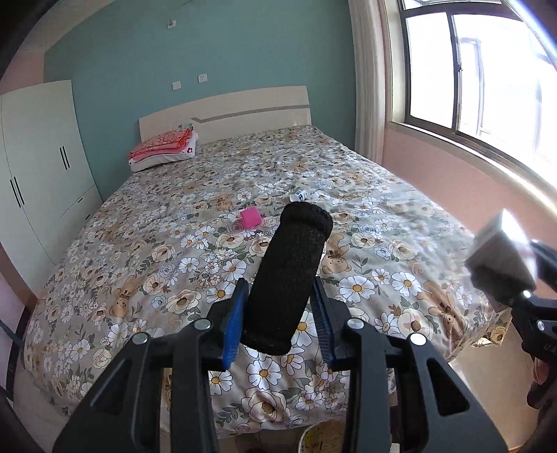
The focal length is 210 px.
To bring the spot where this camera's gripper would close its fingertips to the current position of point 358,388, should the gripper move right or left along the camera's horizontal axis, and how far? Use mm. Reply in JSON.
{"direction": "right", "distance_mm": 23}

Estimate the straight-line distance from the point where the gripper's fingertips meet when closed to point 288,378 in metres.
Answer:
0.286

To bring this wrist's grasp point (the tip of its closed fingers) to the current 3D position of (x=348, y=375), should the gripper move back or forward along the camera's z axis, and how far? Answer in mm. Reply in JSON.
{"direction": "forward", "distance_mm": 173}

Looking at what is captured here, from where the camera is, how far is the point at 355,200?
0.772 meters

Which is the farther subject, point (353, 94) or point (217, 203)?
point (353, 94)

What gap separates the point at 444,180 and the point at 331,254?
4.302 feet

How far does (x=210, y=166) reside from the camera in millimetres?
1309

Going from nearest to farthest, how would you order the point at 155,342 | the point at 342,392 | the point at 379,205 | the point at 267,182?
the point at 155,342 → the point at 342,392 → the point at 379,205 → the point at 267,182

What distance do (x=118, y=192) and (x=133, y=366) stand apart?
167.8cm

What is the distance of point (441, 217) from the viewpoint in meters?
0.617

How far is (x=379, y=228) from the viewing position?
61.5 cm

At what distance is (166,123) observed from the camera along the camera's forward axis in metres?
1.729

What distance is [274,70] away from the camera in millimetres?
1693

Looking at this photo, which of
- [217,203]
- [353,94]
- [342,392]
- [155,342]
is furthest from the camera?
[353,94]

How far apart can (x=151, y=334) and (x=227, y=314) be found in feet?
1.442

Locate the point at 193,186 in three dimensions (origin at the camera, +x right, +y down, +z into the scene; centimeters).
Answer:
(-47.6, -24.2, 107.3)

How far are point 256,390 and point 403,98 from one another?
7.478 feet

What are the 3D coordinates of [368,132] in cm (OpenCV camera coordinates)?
(87.0, -98.1, 183.4)

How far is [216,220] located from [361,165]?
0.821m

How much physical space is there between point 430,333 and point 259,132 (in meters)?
2.102

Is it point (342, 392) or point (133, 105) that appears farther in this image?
point (133, 105)

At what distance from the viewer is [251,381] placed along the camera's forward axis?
30.2 centimetres

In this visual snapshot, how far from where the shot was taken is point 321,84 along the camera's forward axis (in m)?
1.826

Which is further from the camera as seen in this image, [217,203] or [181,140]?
[181,140]

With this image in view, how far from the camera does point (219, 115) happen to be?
71.48 inches

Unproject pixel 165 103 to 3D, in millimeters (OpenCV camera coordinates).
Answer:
(-1179, -1307, 1650)

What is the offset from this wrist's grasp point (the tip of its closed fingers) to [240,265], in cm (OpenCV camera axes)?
(-10.6, 5.5, 41.8)
